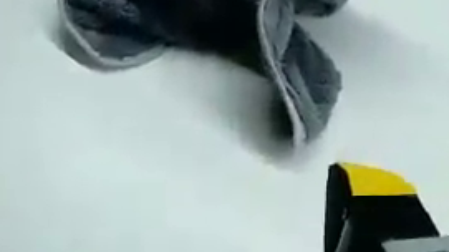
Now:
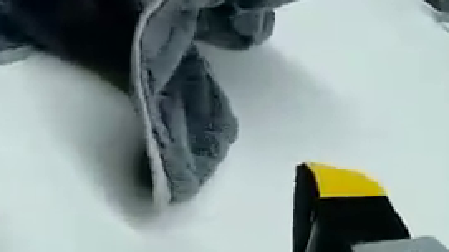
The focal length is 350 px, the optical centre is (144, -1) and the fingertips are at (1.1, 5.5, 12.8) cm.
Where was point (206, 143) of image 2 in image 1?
[321, 94]
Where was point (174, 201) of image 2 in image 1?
[309, 140]
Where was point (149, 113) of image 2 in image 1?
[281, 78]
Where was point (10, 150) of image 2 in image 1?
[165, 130]
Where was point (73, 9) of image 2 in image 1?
[193, 9]
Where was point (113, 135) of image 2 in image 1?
[249, 101]
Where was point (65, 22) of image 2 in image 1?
[188, 20]
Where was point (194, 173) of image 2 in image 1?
[319, 117]
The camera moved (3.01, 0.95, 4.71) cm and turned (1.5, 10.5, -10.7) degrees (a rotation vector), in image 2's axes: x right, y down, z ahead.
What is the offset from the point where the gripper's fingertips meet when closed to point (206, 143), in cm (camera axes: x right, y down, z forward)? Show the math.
In image 1: (321, 94)
Lens distortion: too large to triangulate
Estimated depth ≈ 16.2 cm
Right of the camera ≈ 3.1 cm
Down from the camera ≈ 7.2 cm
From the fingertips = (right, down, depth) - fingertips = (3.1, 7.2, 16.2) - (1.1, 5.5, 12.8) = (2.0, 1.7, 3.4) cm
If I closed now, would that point be between the fingertips? no
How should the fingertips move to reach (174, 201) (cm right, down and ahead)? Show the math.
In image 1: (309, 140)
Lens distortion: too large to triangulate
Estimated depth ≈ 14.0 cm
Right of the camera ≈ 1.4 cm
Down from the camera ≈ 9.2 cm
From the fingertips = (right, down, depth) - fingertips = (1.4, 9.2, 14.0) - (1.1, 5.5, 12.8) = (0.3, 3.7, 1.2) cm
If I closed now, would that point be between the fingertips? no
